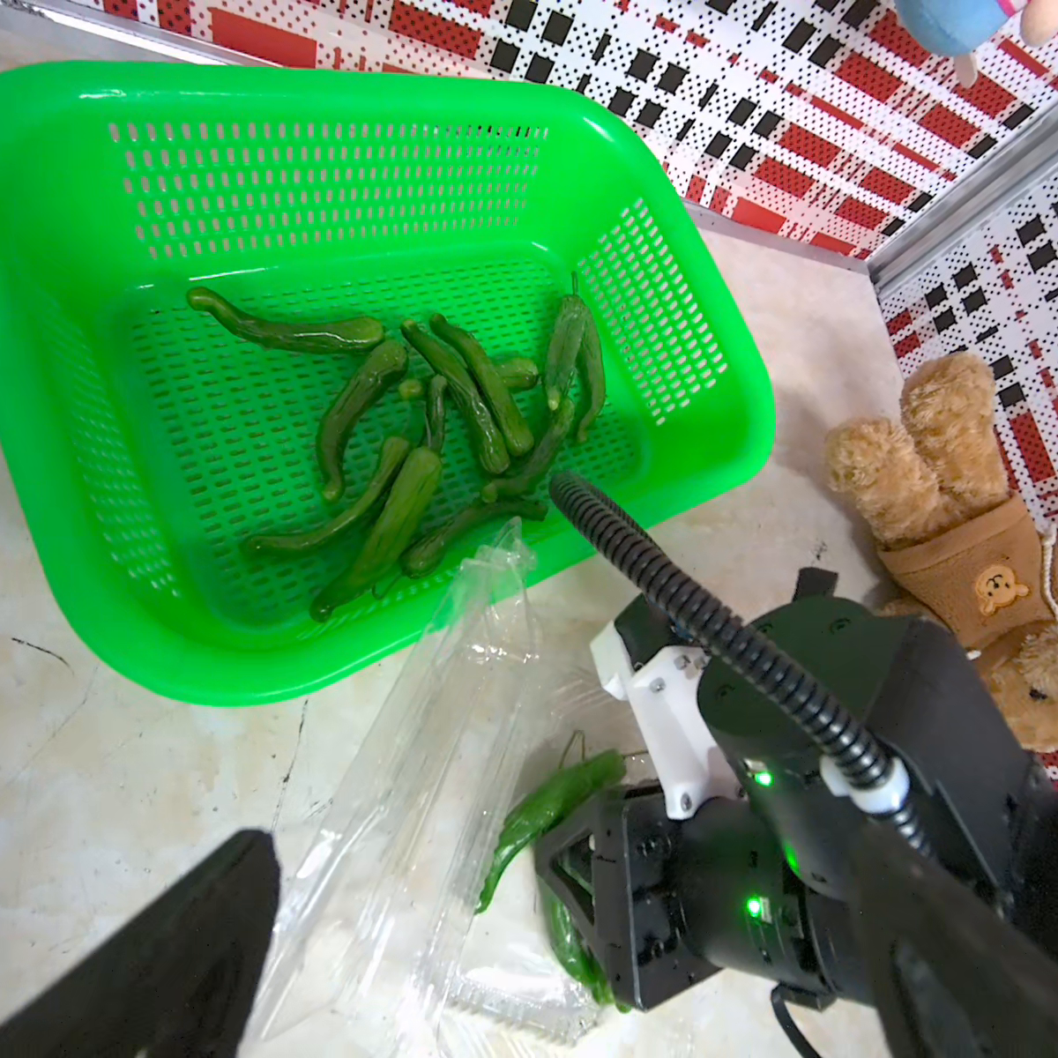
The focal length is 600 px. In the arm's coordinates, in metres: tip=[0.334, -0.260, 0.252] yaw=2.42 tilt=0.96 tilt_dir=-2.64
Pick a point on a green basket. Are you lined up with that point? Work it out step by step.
Green basket: at (388, 196)
Spot straight below the gripper: (346, 819)
Gap right in the image ≈ -0.026 m (measured parallel to the ground, though from here the point appears right of the landing spot)
Gap up in the image ≈ 0.330 m
Image right, in the arm's axes = (cos(yaw), sin(yaw)) = (cos(2.42), sin(2.42)) = (-0.751, 0.661)
Image up, in the arm's axes = (-sin(yaw), cos(yaw)) = (-0.661, -0.751)
Move = gap right × image right + gap up × image up = -0.026 × (-0.751, 0.661) + 0.330 × (-0.661, -0.751) = (-0.199, -0.265) m
New position = tip + move = (0.334, -0.260) + (-0.199, -0.265) = (0.135, -0.525) m
Length of the move = √((-0.199)² + (-0.265)²) = 0.331 m
Lined up (within 0.02 m)? 0.331 ≥ 0.02, so no
